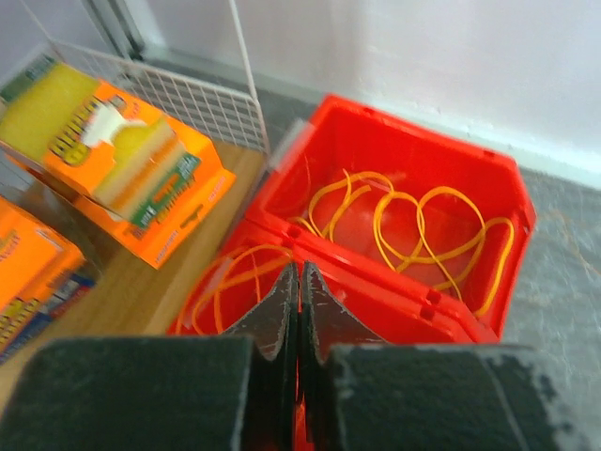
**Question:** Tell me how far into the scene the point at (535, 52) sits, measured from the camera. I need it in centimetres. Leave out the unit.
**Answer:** 28.2

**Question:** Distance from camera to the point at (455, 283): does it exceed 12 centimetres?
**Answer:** yes

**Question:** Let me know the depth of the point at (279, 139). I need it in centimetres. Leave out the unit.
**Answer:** 35.7

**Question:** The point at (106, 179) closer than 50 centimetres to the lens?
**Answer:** yes

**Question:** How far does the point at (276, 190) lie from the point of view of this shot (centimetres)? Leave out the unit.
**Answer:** 24.3

